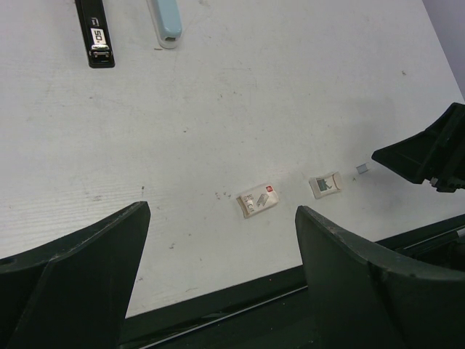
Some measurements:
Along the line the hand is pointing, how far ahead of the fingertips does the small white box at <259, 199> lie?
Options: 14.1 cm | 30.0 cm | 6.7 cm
14.1 cm
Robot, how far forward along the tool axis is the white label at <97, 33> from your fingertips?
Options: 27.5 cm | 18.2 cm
27.5 cm
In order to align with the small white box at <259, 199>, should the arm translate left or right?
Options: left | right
right
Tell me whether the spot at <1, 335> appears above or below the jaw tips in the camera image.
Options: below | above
below
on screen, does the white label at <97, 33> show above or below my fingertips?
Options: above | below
above
